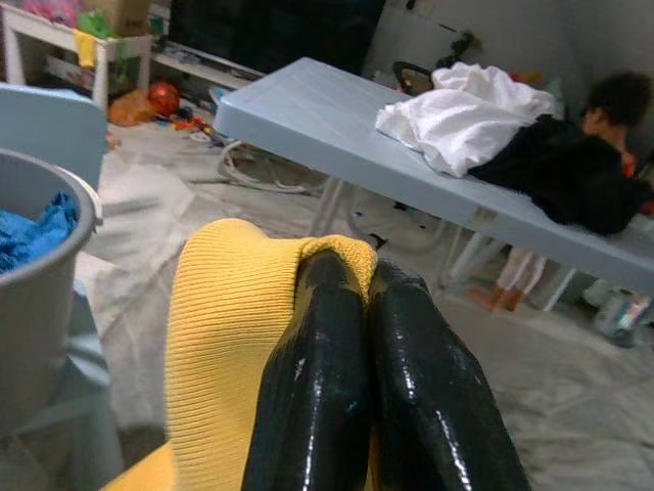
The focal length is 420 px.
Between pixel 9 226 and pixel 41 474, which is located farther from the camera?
pixel 41 474

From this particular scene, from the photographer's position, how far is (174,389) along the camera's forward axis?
0.303 ft

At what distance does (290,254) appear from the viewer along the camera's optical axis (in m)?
0.095

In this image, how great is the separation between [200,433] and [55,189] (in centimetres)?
57.7

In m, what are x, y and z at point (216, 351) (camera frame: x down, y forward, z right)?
(0.023, 0.092, -0.026)

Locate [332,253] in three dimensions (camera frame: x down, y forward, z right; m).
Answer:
(0.001, 0.090, 0.000)

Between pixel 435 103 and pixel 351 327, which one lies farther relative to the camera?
pixel 435 103

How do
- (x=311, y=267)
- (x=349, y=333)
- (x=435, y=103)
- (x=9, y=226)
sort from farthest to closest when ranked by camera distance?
1. (x=435, y=103)
2. (x=9, y=226)
3. (x=311, y=267)
4. (x=349, y=333)

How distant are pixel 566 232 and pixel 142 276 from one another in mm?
1095

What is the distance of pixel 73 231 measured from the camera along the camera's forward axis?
18.75 inches

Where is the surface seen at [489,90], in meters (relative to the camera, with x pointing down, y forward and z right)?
(-0.251, 0.667, 0.254)

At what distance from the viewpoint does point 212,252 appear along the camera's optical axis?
0.103 metres

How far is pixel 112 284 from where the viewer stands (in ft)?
3.775

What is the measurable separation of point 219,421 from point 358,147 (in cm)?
48.6

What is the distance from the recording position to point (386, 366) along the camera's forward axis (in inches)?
2.42

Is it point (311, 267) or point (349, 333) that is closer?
point (349, 333)

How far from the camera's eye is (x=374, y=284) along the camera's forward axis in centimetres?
8.1

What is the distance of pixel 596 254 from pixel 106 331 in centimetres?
103.9

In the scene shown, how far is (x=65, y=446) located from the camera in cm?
74.2

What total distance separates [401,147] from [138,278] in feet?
2.997

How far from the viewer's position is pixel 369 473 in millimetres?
63

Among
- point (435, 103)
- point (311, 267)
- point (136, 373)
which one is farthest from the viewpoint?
point (136, 373)

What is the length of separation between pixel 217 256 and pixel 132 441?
3.026ft
